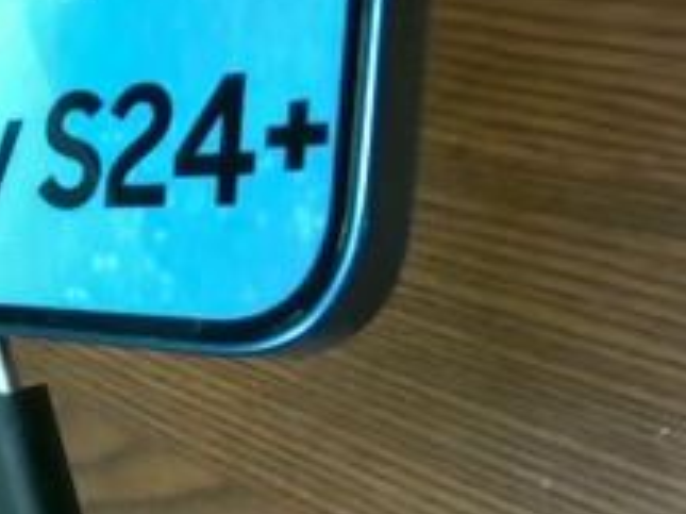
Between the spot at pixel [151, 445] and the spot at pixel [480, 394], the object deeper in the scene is the spot at pixel [151, 445].
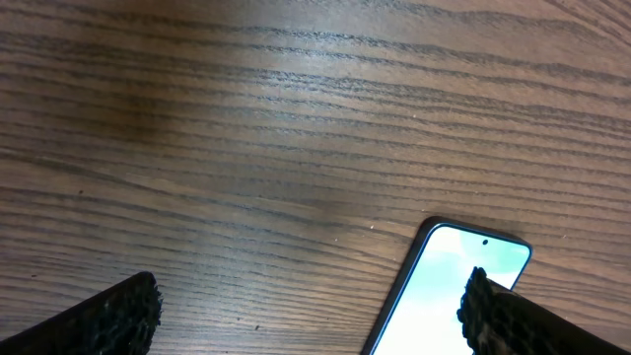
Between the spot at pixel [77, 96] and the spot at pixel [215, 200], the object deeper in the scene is the spot at pixel [215, 200].
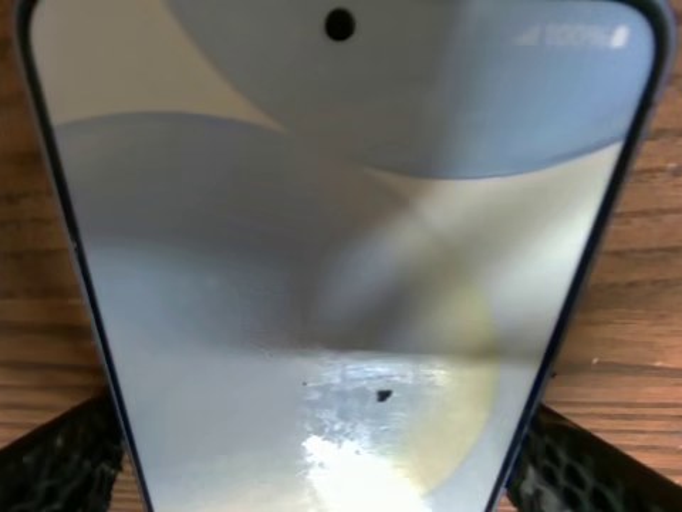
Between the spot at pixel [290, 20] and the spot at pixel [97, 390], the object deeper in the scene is the spot at pixel [97, 390].
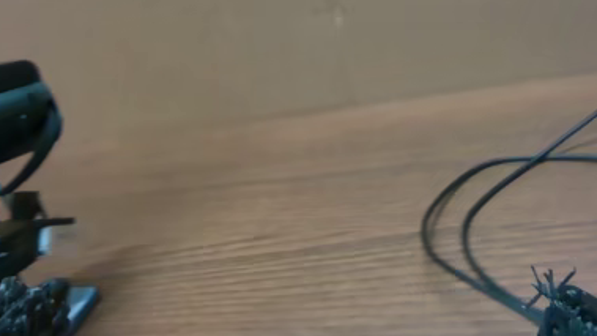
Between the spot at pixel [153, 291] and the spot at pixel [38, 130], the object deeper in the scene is the spot at pixel [153, 291].
